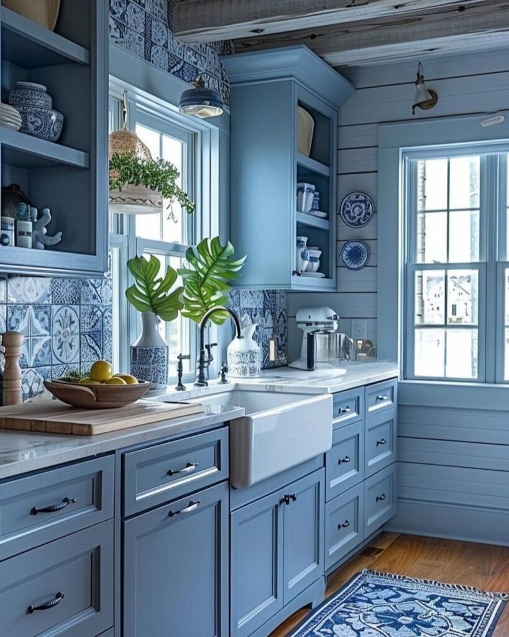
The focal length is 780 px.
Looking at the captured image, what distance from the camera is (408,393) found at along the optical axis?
173 inches

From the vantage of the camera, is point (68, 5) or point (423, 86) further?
point (423, 86)

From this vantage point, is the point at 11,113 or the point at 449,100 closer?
the point at 11,113

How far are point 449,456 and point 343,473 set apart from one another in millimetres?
999

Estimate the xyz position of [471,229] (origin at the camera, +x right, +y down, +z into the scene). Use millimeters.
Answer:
(1212, -495, 4371)

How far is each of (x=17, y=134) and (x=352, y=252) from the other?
104 inches

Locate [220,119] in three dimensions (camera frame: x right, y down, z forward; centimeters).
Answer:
(-17, -100, 393)

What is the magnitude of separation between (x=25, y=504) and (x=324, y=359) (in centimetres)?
278

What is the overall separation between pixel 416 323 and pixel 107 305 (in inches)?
82.6

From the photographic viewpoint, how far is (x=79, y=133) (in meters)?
2.52

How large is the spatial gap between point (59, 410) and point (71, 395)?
0.20ft

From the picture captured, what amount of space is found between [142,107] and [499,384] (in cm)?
241

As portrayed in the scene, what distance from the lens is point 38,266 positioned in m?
2.30

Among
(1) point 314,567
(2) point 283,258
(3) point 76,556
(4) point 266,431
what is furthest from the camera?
(2) point 283,258

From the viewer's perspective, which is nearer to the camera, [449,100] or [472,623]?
[472,623]

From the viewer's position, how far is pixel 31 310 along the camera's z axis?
8.73ft

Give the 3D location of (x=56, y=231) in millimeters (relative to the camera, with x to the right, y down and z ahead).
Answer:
(-648, -286, 2559)

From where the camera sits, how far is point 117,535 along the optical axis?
2.02 meters

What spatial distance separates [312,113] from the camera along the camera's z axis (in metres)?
4.42

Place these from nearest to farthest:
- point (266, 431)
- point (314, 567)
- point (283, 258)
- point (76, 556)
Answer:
point (76, 556) → point (266, 431) → point (314, 567) → point (283, 258)

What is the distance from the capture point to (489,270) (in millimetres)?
4316

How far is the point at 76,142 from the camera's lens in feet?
8.27

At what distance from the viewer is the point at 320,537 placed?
3312 mm
